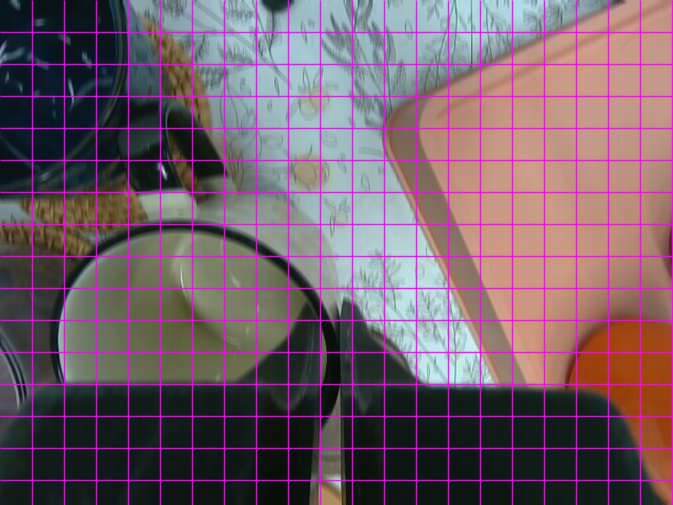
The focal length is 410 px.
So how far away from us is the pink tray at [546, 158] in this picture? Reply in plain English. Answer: Its depth is about 22.7 centimeters.
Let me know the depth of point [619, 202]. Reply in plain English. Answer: That's 23.7 centimeters.
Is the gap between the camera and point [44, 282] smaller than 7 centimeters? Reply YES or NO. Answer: NO.
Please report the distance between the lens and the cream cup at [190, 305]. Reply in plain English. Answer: The depth is 18.1 centimeters.
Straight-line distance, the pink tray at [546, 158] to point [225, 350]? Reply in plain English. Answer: Close to 19.7 centimeters.
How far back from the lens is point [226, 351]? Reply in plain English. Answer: Point [226, 351] sits about 18.3 centimeters away.
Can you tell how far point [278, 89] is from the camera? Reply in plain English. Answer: I'd estimate 21.2 centimeters.
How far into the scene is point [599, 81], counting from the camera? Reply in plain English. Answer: Point [599, 81] sits about 22.6 centimeters away.
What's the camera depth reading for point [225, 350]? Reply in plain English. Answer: About 18.3 centimeters from the camera.
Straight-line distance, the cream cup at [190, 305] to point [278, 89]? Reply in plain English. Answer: It's about 11.7 centimeters.
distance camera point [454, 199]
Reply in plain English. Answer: Estimated at 19.9 centimeters.
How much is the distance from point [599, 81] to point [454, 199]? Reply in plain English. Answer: My estimate is 11.6 centimeters.
